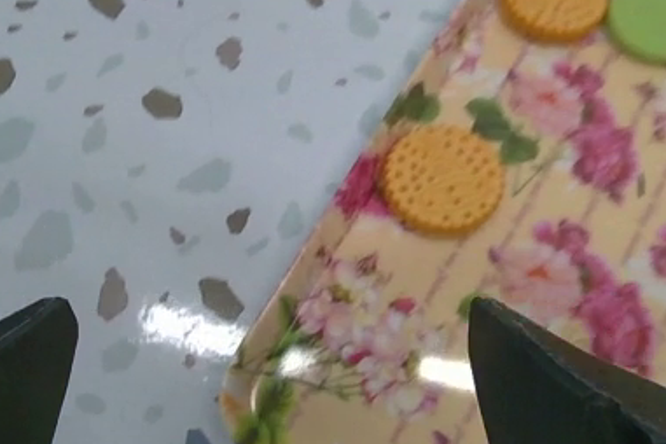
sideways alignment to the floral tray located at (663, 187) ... right: 6.2 inches
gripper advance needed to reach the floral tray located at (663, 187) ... 4.4 inches
